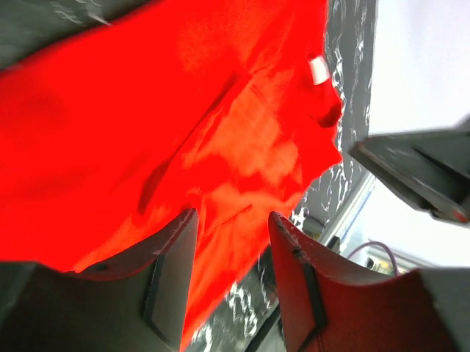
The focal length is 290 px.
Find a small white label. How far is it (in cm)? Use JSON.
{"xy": [320, 73], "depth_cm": 28.0}
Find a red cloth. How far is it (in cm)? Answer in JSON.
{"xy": [172, 109], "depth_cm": 16.9}
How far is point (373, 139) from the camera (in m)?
0.213
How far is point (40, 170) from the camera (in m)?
0.129
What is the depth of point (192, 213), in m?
0.136
